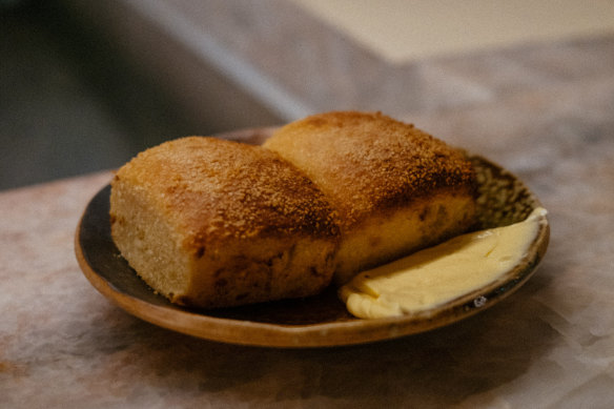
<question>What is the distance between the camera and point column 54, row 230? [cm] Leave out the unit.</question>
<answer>41.4</answer>
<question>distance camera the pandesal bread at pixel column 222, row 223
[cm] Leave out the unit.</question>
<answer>31.3</answer>
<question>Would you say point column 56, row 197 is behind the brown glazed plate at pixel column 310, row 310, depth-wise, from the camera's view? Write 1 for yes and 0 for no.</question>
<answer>1</answer>
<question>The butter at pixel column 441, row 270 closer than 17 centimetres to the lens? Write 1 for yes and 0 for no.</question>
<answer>0</answer>
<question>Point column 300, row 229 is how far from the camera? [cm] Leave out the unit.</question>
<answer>32.4</answer>
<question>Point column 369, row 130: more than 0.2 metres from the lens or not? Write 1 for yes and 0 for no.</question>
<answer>1</answer>
